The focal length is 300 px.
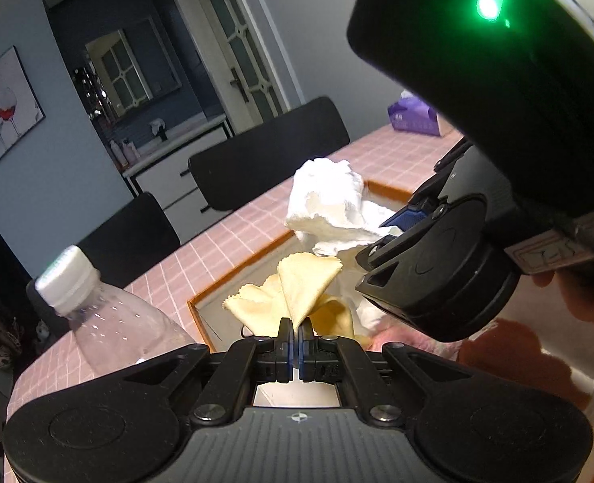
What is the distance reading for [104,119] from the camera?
1.677 metres

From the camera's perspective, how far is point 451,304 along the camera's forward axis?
75 mm

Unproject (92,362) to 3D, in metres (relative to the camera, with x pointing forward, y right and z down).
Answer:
(0.118, -0.105, 0.060)

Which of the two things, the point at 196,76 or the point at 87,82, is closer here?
the point at 87,82

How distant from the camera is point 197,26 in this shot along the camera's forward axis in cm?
139.7

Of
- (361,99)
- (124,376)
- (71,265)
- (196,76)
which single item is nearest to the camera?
(124,376)

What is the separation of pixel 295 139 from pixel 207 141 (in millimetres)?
1305

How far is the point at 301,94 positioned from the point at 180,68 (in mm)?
1423

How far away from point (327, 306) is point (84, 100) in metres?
2.024

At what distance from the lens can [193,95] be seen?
2.055 meters

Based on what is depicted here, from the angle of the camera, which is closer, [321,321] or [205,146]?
[321,321]

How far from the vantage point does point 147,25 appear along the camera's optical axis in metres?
1.614

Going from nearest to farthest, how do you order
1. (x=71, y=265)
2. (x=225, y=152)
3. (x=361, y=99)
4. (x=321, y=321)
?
1. (x=71, y=265)
2. (x=321, y=321)
3. (x=225, y=152)
4. (x=361, y=99)

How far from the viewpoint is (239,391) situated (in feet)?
0.214

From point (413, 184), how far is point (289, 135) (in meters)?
0.354

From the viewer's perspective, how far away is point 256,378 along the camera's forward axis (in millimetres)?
94

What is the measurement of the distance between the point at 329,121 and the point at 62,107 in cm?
154.1

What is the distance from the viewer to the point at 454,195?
9.7cm

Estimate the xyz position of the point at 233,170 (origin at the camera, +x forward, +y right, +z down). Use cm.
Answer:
(67.6, -14.7, -16.7)

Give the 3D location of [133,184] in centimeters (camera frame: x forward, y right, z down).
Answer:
(163.1, -100.3, -35.9)

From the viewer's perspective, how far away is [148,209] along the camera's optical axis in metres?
0.584

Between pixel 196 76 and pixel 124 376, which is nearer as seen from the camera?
pixel 124 376

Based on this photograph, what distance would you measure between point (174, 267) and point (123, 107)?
200.2 cm
